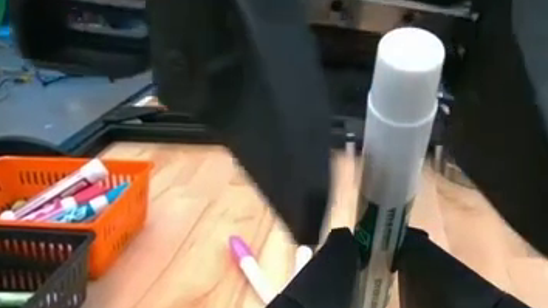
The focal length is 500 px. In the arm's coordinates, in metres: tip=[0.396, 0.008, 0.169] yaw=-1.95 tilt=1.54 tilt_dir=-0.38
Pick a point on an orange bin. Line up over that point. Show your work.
Orange bin: at (45, 201)
Where the gripper would land: (380, 263)
Offset right in the image ≈ -0.260 m
Offset up in the image ≈ 0.286 m
Image right, in the arm's axes = (cos(yaw), sin(yaw)) = (cos(-1.95), sin(-1.95)) = (-0.370, -0.929)
Image up, in the arm's axes = (-sin(yaw), cos(yaw)) = (0.929, -0.370)
Move = offset right * image right + offset up * image up = -0.260 * (-0.370, -0.929) + 0.286 * (0.929, -0.370) = (0.362, 0.136) m
Goal = tip + move = (0.396, 0.008) + (0.362, 0.136) = (0.758, 0.144) m
Length of the move = sqrt(0.362^2 + 0.136^2) = 0.387 m
Already lined up (within 0.02 m)? 0.387 >= 0.02, so no
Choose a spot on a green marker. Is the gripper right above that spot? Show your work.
Green marker: at (392, 164)
Where the gripper would land: (380, 263)
Offset right in the image ≈ 0.002 m
Offset up in the image ≈ -0.012 m, ignoring height (the point only appears above the landing spot because of the viewpoint)
Image right, in the arm's axes = (cos(yaw), sin(yaw)) = (cos(-1.95), sin(-1.95)) = (-0.370, -0.929)
Image up, in the arm's axes = (-sin(yaw), cos(yaw)) = (0.929, -0.370)
Move = offset right * image right + offset up * image up = 0.002 * (-0.370, -0.929) + (-0.012) * (0.929, -0.370) = (-0.012, 0.003) m
Goal = tip + move = (0.396, 0.008) + (-0.012, 0.003) = (0.384, 0.011) m
Length of the move = sqrt((-0.012)^2 + 0.003^2) = 0.012 m
Lined up (within 0.02 m)? 0.012 < 0.02, so yes
